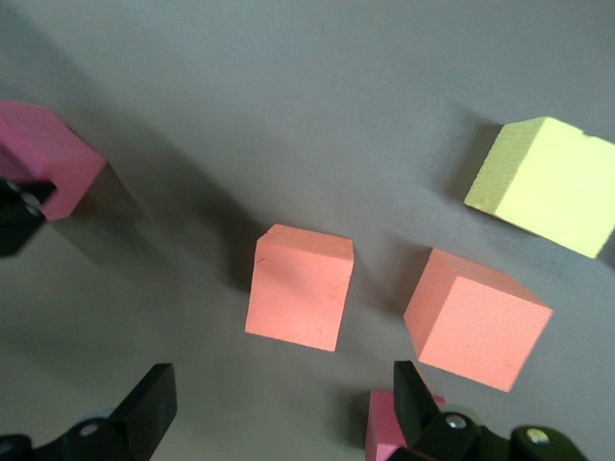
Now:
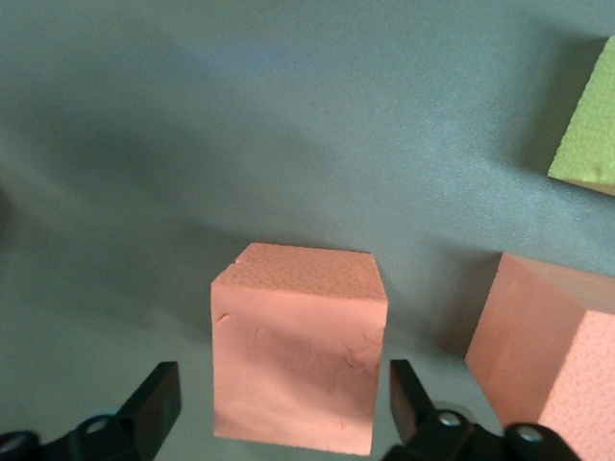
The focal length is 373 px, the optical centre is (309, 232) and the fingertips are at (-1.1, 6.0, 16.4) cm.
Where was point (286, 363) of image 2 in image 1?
[293, 291]
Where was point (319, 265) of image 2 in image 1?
[317, 240]
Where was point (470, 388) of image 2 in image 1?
[404, 335]
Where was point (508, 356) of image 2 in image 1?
[424, 308]
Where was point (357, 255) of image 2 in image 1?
[341, 239]
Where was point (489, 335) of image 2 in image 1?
[417, 298]
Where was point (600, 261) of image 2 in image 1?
[492, 260]
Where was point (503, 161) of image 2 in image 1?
[437, 191]
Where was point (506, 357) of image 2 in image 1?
[423, 309]
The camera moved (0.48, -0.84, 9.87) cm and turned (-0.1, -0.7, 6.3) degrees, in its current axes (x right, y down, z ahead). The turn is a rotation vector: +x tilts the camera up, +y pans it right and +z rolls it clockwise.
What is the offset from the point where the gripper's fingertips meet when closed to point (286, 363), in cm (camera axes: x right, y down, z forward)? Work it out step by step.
In image 1: (293, 291)
Lens distortion: small
With the camera's turn undone = (293, 291) rotated by (0.1, 0.7, -6.3) degrees = (304, 291)
Parallax in y = 291 − 363 = -72 px
Pixels from centre = 291 − 232 = 59 px
Depth = (focal length × move down − pixels from centre × move ahead) / parallax = (373 × (-0.84) − 59 × 9.87) / (-72) = (-313.32 − 582.33) / (-72) = -895.65 / (-72) = 12.4 cm
Right of the camera = (x − centre x) × depth / focal length = (286 − 309) × 12.4 / 373 = -0.8 cm
Down from the camera = (y − centre y) × depth / focal length = (363 − 232) × 12.4 / 373 = 4.4 cm
From the fingertips = (right, down, depth) − fingertips = (-0.8, 4.4, 12.4) − (-1.1, 6.0, 16.4) = (0.3, -1.6, -4.0) cm
Between the fingers? no
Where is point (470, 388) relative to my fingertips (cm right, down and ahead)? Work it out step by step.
In image 1: (404, 335)
Lens distortion: small
With the camera's turn undone = (404, 335) rotated by (0.1, 0.7, -6.3) degrees = (420, 323)
Parallax in y = 323 − 388 = -65 px
Pixels from centre = 323 − 232 = 91 px
Depth = (focal length × move down − pixels from centre × move ahead) / parallax = (373 × (-0.84) − 91 × 9.87) / (-65) = (-313.32 − 898.17) / (-65) = -1211.49 / (-65) = 18.6 cm
Right of the camera = (x − centre x) × depth / focal length = (470 − 309) × 18.6 / 373 = 8.0 cm
Down from the camera = (y − centre y) × depth / focal length = (388 − 232) × 18.6 / 373 = 7.8 cm
From the fingertips = (right, down, depth) − fingertips = (8.0, 7.8, 18.6) − (-1.1, 6.0, 16.4) = (9.1, 1.8, 2.2) cm
Between the fingers? no
